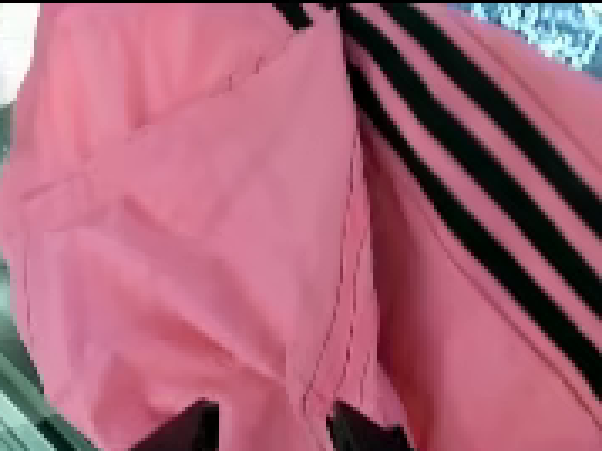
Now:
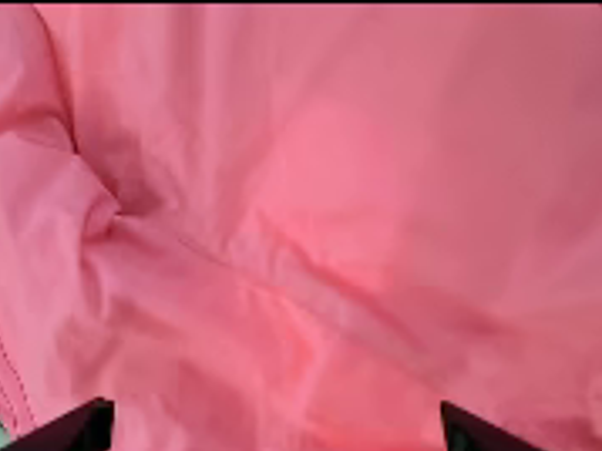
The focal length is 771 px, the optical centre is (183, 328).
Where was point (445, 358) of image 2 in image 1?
hidden
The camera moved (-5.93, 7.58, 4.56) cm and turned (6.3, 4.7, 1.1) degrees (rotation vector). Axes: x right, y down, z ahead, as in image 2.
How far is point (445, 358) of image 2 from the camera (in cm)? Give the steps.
Same point in image 1: hidden, so can't triangulate
Estimated depth ≈ 32.3 cm
